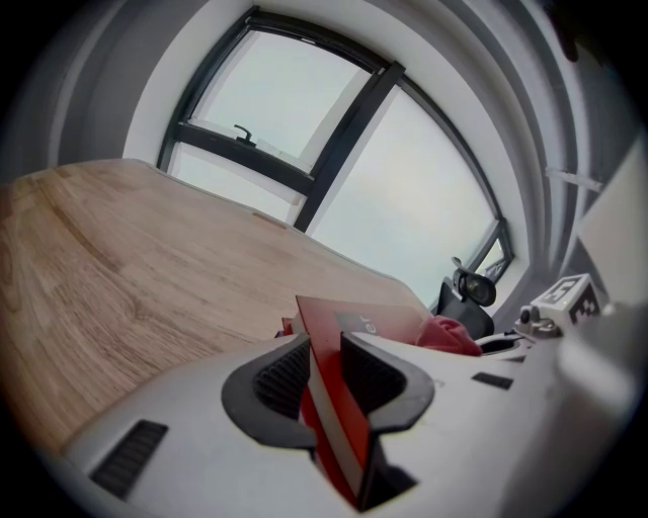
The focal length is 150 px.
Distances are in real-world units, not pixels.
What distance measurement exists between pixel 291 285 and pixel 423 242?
3.811 feet

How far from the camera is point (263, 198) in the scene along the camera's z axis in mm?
788

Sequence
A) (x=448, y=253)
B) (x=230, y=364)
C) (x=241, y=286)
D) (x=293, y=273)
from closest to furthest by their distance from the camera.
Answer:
(x=230, y=364), (x=241, y=286), (x=293, y=273), (x=448, y=253)

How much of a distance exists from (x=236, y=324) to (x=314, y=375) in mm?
100

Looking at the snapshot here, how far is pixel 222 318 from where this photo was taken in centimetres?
14.1

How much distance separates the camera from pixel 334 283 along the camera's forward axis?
0.338 m

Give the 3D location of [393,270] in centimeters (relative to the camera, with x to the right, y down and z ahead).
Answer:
(54.7, 9.9, 113.4)

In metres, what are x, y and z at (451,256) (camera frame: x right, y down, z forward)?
(1.165, -0.015, 1.161)

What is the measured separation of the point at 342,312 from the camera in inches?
5.63

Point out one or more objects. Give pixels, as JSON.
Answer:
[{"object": "red book", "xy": [339, 406]}]

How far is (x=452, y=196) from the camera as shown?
0.910m

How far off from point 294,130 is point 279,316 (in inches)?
35.40

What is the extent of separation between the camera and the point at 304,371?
9.6cm

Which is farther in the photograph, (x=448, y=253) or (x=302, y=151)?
(x=448, y=253)

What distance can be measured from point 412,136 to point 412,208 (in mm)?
475

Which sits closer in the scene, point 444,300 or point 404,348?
point 404,348

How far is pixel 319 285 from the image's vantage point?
299 mm

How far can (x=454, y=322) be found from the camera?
0.446 feet
